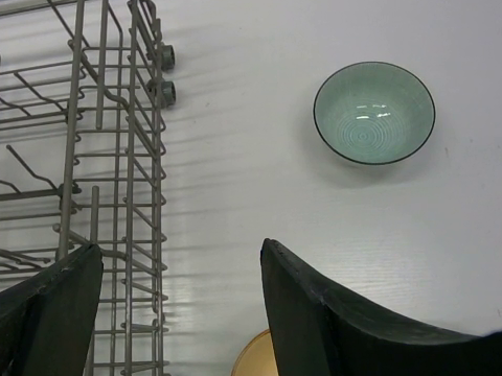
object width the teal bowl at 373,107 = 11 cm.
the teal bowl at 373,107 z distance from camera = 42 cm.
